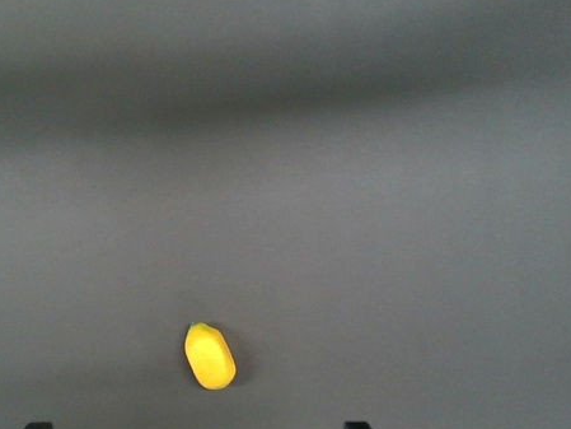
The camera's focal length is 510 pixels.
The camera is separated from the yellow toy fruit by 54.9 cm.
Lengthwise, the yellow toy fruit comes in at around 7.6 cm.
